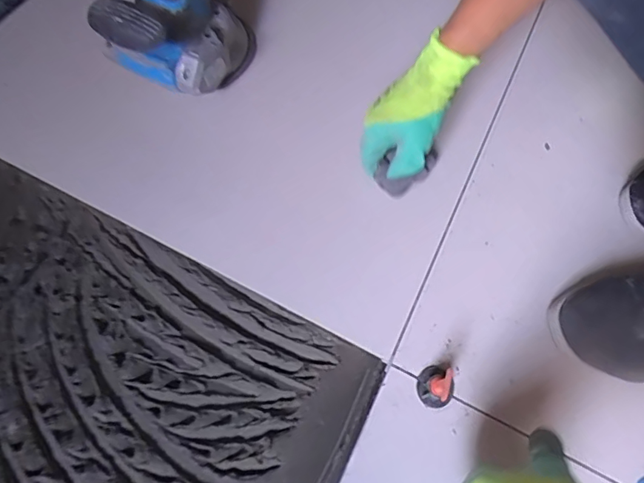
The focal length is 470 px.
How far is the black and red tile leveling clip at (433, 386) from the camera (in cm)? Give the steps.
Edge pixels: (435, 364), (435, 409)
Physical span ≈ 4.1 cm
Span in the image = 409 - 364 = 45 px
Depth = focal length * physical span / span in the image = 470 * 4.1 / 45 = 42.8 cm
